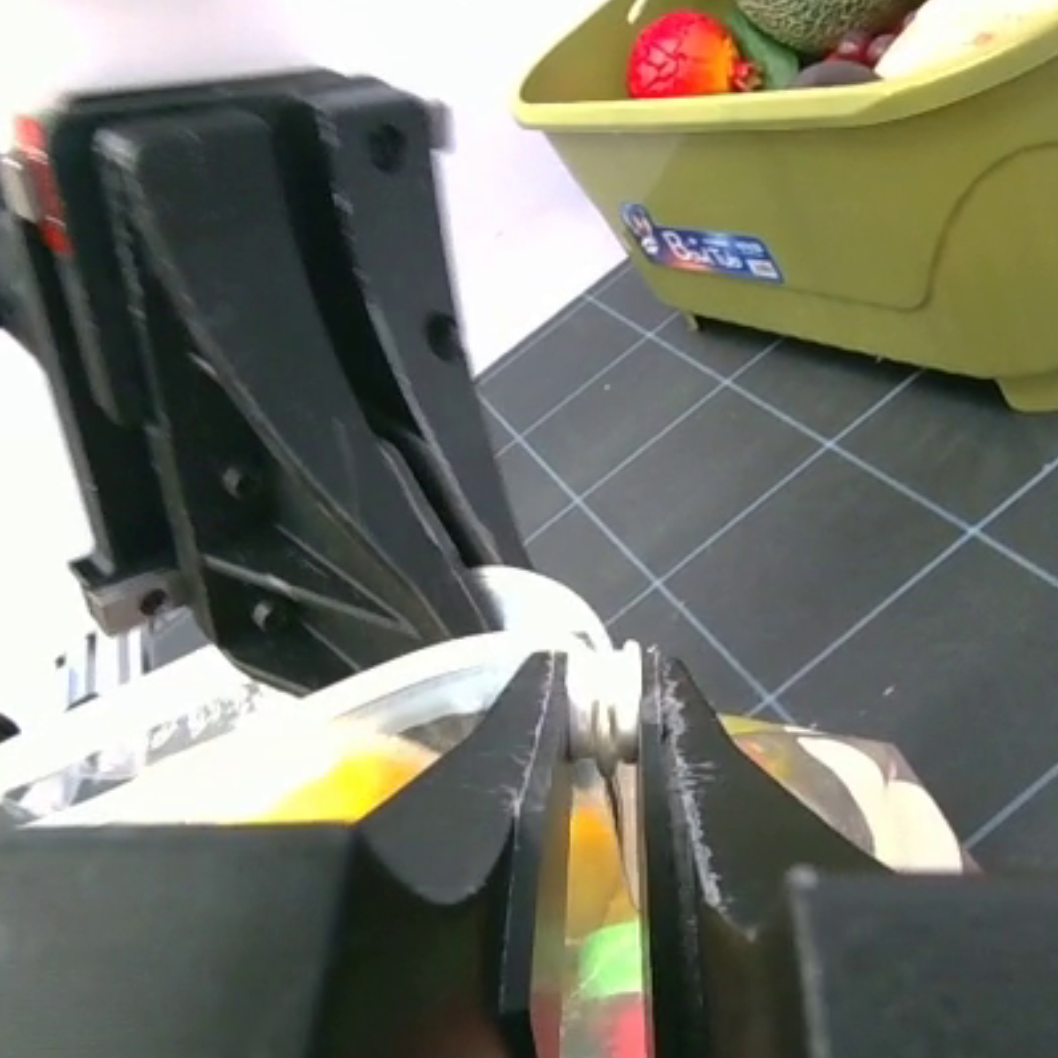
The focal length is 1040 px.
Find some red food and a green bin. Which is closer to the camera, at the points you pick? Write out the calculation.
Red food: pixel (688, 54), depth ≈ 58.6 cm
Green bin: pixel (1011, 213), depth ≈ 36.9 cm
Depths: 36.9 < 58.6
Closer to the camera: green bin
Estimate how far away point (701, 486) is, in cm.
53.5
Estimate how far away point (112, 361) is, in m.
0.167
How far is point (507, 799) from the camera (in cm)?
9.2
